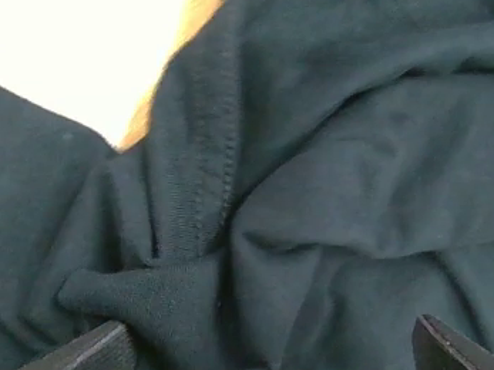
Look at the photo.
**How far are you from the black cloth seen at x=469, y=117? Measure from the fingertips.**
11.6 centimetres

